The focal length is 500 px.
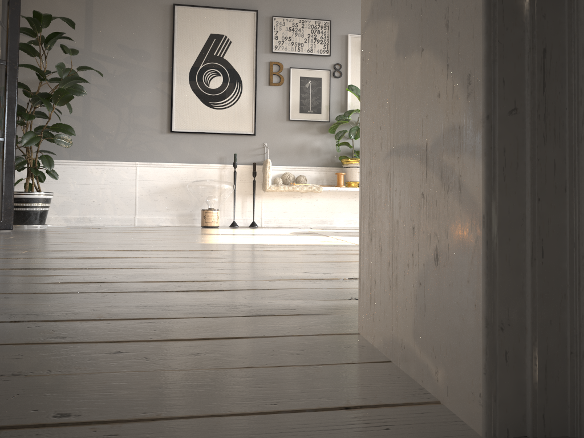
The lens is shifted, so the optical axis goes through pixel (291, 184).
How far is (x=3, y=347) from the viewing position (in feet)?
2.59

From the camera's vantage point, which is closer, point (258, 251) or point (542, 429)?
point (542, 429)

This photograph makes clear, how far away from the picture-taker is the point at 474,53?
53cm

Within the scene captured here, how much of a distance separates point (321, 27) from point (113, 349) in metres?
4.68

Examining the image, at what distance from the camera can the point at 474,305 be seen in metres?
0.52

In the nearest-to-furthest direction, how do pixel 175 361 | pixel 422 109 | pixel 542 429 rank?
1. pixel 542 429
2. pixel 422 109
3. pixel 175 361

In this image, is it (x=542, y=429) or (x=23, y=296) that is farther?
(x=23, y=296)

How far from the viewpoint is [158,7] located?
4.82 metres

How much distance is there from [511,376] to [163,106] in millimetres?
4620

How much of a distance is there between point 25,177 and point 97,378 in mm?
4484

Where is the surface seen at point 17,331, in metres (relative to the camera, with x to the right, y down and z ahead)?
(-0.48, 0.26, 0.88)

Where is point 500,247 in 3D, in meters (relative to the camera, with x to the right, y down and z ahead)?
(0.21, 0.06, 0.51)

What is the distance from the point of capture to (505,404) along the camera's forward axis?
1.65 ft

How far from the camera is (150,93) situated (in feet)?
15.7

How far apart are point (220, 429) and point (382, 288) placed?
0.36 metres

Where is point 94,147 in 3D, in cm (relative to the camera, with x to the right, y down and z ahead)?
(-183, -34, 468)

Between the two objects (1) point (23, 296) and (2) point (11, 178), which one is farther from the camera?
(2) point (11, 178)

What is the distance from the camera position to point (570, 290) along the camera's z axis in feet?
1.68

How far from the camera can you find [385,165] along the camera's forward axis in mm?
792

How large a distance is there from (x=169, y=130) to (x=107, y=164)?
64cm

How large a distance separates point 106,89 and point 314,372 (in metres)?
4.54

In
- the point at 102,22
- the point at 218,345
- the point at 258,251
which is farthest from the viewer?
the point at 102,22

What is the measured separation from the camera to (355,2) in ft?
16.9
